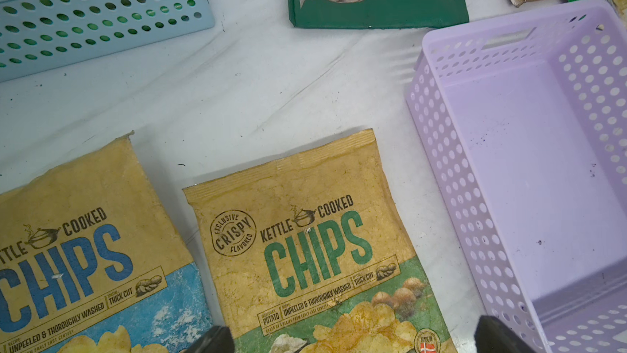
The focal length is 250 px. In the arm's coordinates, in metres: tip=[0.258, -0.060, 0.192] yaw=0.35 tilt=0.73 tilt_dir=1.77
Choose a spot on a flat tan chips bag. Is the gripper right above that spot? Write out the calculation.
Flat tan chips bag: pixel (319, 239)
Going straight down, the gripper lands at: (316, 287)
Error right in the image ~ 0.003 m
Error up in the image ~ 0.046 m
Image right, in the arm's axes = (cos(yaw), sin(yaw)) = (cos(0.35), sin(0.35)) = (0.939, 0.343)
Image up, in the arm's axes = (-sin(yaw), cos(yaw)) = (-0.343, 0.939)
Move = error right * image right + error up * image up = 0.003 * (0.939, 0.343) + 0.046 * (-0.343, 0.939) = (-0.013, 0.044) m
Goal = tip + move = (0.258, -0.060) + (-0.013, 0.044) = (0.245, -0.016) m
Distance to move = sqrt((-0.013)**2 + 0.044**2) = 0.046 m
Lined up (within 0.02 m)? 0.046 >= 0.02, so no
